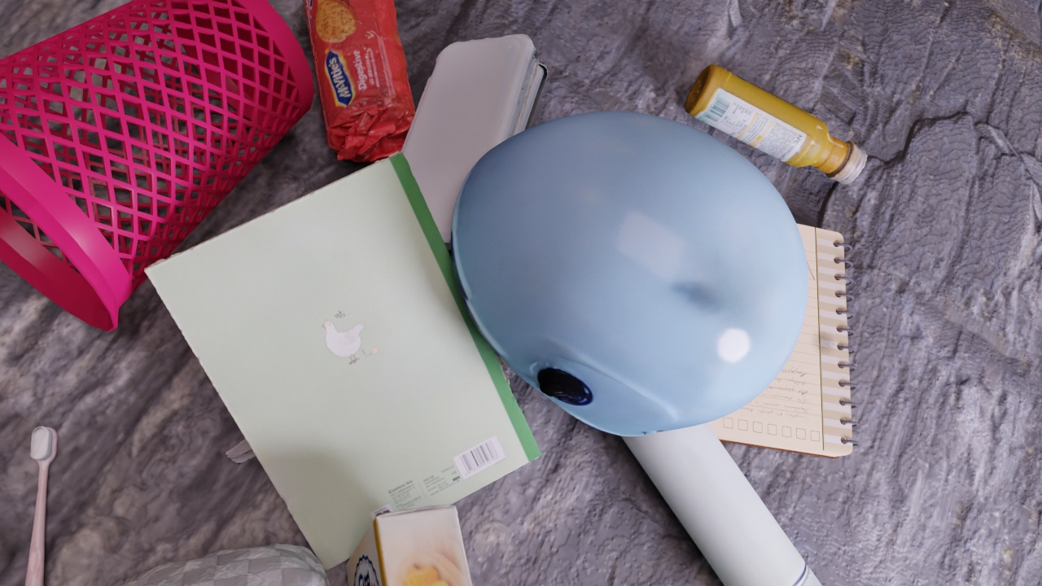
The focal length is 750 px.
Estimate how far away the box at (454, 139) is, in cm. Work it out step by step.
Endpoints: (526, 35), (442, 239)
True size ≈ 18.2 cm
Apparent size = √((526 − 442)² + (239 − 35)²) = 221 px
Depth = focal length × true size / apparent size = 750 × 18.2 / 221 = 61.8 cm
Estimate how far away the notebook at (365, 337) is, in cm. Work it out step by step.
Endpoints: (283, 205), (434, 506)
True size ≈ 23.6 cm
Apparent size = √((434 − 283)² + (506 − 205)²) = 337 px
Depth = focal length × true size / apparent size = 750 × 23.6 / 337 = 52.5 cm
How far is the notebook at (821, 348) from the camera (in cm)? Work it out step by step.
Endpoints: (814, 227), (780, 450)
True size ≈ 21.3 cm
Apparent size = √((814 − 780)² + (450 − 227)²) = 226 px
Depth = focal length × true size / apparent size = 750 × 21.3 / 226 = 70.7 cm
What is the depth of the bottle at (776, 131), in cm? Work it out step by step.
Endpoints: (693, 85), (862, 172)
True size ≈ 19.1 cm
Apparent size = √((862 − 693)² + (172 − 85)²) = 190 px
Depth = focal length × true size / apparent size = 750 × 19.1 / 190 = 75.4 cm
